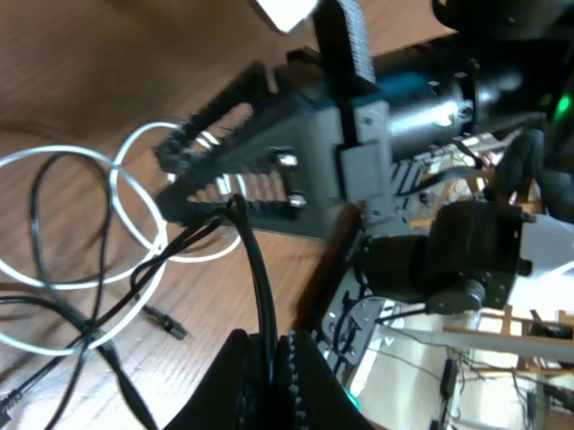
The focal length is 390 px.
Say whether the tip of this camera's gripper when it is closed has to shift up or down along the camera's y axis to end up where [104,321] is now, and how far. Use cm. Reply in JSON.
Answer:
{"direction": "down", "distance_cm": 3.5}

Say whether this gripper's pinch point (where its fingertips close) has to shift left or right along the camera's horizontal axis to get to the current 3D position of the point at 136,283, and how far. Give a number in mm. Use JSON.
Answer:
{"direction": "left", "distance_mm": 97}

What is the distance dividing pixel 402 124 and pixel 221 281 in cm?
19.6

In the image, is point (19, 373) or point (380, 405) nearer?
point (19, 373)

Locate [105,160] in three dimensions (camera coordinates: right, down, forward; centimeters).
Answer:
(-12.2, -3.7, 25.6)

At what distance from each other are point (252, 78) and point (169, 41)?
0.139 m

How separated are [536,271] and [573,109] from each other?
0.497 feet

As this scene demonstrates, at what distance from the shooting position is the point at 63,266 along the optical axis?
233 millimetres

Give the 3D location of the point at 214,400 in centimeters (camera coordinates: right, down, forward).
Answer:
(-1.1, 2.9, 6.0)

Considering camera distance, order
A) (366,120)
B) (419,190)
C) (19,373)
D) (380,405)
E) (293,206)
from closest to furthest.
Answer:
1. (366,120)
2. (293,206)
3. (19,373)
4. (419,190)
5. (380,405)

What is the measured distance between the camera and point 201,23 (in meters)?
0.331

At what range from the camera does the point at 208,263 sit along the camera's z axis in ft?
1.014

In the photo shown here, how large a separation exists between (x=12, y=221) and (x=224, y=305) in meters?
0.161

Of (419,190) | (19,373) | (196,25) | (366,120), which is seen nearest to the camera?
(366,120)

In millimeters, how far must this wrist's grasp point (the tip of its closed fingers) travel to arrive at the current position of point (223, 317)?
228

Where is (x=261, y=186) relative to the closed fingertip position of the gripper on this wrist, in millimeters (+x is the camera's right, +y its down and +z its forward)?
(-7, -47, 82)

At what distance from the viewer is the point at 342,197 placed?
0.172 metres

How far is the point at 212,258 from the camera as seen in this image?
1.024 feet

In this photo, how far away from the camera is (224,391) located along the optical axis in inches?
2.49

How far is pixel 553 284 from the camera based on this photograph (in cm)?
28.7

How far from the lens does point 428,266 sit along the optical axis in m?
0.328

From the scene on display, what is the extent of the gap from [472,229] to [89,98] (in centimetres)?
30.1

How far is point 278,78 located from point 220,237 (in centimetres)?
17.1

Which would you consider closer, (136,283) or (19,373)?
(19,373)

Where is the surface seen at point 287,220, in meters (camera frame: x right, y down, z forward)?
(0.000, 0.002, 0.177)

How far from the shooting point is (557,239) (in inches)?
11.52

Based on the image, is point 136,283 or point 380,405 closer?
point 136,283
